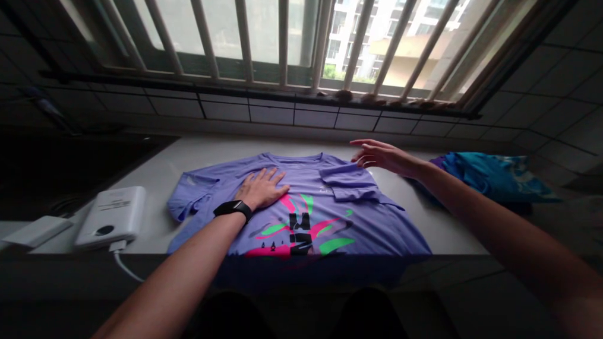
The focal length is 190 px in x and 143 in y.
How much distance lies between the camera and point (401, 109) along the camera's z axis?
615 millimetres

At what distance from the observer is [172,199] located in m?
0.392

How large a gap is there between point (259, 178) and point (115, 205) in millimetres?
256

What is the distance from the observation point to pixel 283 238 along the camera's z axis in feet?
1.121

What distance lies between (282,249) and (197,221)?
17.2cm

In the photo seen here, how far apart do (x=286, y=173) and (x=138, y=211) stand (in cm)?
30.7

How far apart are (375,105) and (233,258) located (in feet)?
2.187

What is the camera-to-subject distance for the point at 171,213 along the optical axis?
1.212ft

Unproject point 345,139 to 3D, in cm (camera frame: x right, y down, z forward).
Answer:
(17.4, -15.8, 73.0)

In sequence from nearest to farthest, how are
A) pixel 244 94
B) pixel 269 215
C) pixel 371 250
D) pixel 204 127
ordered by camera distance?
pixel 371 250
pixel 269 215
pixel 244 94
pixel 204 127

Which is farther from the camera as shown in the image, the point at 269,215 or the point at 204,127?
the point at 204,127

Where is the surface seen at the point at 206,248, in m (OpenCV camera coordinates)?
(-0.115, 0.127, 0.237)

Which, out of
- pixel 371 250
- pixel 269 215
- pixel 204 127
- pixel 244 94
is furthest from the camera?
pixel 204 127

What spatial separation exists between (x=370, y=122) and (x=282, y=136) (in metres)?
0.331

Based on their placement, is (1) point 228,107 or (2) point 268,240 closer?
(2) point 268,240

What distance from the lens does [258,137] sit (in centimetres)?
70.4

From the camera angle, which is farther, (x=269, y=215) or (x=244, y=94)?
(x=244, y=94)

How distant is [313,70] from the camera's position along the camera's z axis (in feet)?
1.806

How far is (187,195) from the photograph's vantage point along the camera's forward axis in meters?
0.400

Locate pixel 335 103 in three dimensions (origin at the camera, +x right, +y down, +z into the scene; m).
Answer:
(0.111, -0.287, 0.605)

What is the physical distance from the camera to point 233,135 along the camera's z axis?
0.690 metres

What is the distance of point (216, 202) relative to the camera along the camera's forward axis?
40.0cm

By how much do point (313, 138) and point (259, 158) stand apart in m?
0.270
